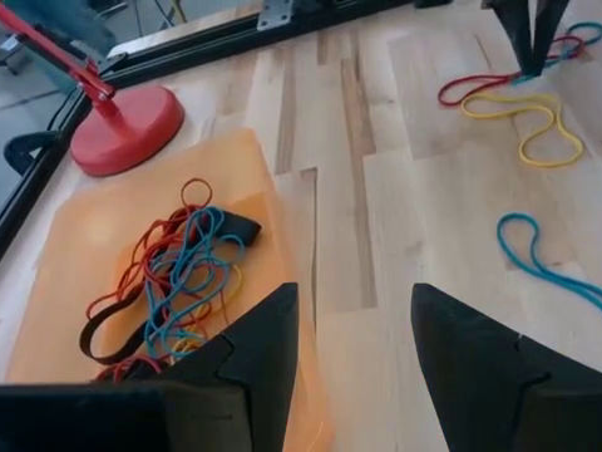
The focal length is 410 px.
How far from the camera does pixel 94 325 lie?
0.321m

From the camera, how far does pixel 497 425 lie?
64 mm

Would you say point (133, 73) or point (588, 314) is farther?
point (133, 73)

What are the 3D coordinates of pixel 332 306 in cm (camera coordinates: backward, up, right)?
(-28.7, -5.7, 2.3)

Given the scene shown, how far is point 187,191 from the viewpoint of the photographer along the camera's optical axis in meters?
0.388

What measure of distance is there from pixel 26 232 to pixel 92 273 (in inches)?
5.67

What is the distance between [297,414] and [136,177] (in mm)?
249

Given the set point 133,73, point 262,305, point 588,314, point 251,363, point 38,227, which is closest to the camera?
point 251,363

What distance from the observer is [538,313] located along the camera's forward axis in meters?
0.238

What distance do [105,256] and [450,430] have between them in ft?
1.254

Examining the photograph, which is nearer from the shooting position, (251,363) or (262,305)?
(251,363)

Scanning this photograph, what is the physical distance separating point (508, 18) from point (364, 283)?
237mm

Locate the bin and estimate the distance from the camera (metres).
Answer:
[67,251], 0.359 metres

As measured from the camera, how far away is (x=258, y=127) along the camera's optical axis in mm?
456

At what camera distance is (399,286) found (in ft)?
0.918

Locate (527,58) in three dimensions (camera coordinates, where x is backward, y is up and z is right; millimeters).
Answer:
(-317, 135, 182)

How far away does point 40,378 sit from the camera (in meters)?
0.310

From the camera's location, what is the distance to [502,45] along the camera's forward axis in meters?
0.411
